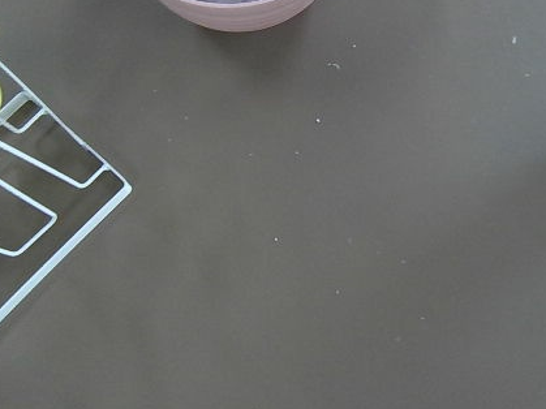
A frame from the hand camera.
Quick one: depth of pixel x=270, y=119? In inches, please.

about 20.7 in

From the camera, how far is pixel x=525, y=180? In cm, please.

about 49.6 cm

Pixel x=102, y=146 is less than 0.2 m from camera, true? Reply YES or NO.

NO

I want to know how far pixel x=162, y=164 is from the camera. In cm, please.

about 51.9 cm

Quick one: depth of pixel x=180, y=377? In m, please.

about 0.471 m

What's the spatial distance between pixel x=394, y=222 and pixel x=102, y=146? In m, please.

about 0.254 m

